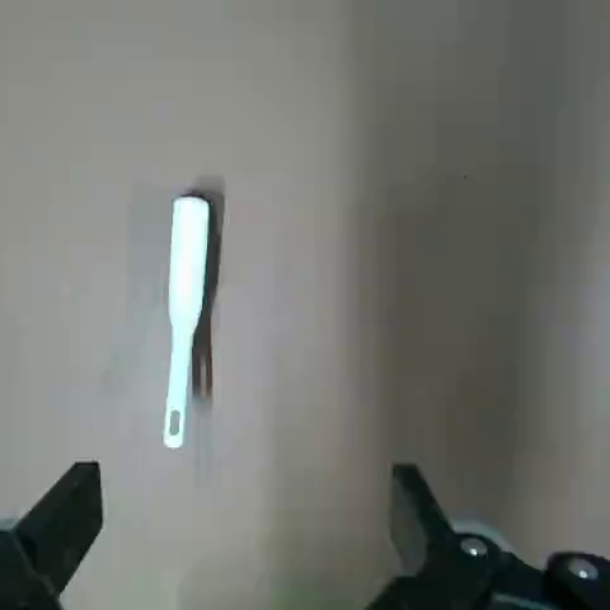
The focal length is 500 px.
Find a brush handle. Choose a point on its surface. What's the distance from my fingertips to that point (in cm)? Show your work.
Where the fingertips would meet: pixel (249, 472), depth ~ 15.6 cm
Brush handle: pixel (181, 342), depth ~ 58.2 cm
Forward = object depth - fingertip depth = 58.2 - 15.6 = 42.6 cm
Right of the fingertips ~ -10.3 cm
Down from the fingertips ~ -1.5 cm
Total distance = sqrt(forward**2 + right**2 + down**2) = sqrt(42.6**2 + (-10.3)**2 + (-1.5)**2) = 43.9 cm
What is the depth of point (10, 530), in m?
0.10
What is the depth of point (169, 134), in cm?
56.7
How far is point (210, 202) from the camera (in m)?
0.58
